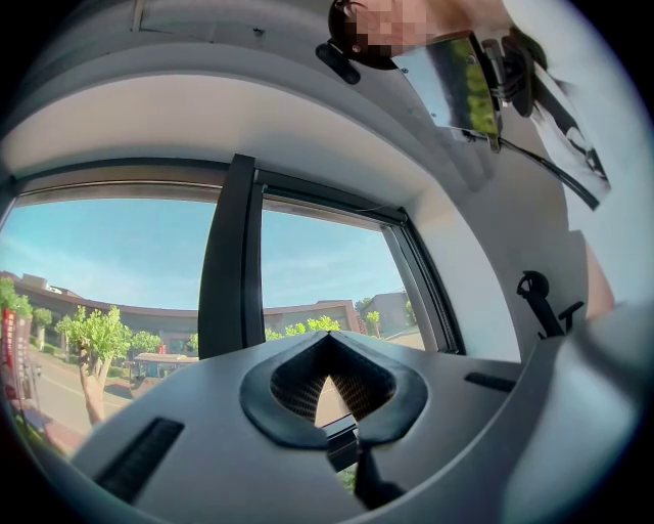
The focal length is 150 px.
quick q: the spot at pixel (394, 141) under 130 cm from the cam? Return a boolean.
=> True
Tell me how far it is between the spot at pixel (198, 206) and the spot at pixel (277, 233).
=> 31 cm
is the spot at pixel (198, 206) nearer to camera compared to the spot at pixel (434, 176)
Return a boolean.
=> True
The spot at pixel (255, 322) closer than 20 cm to the lens? Return a boolean.
=> False
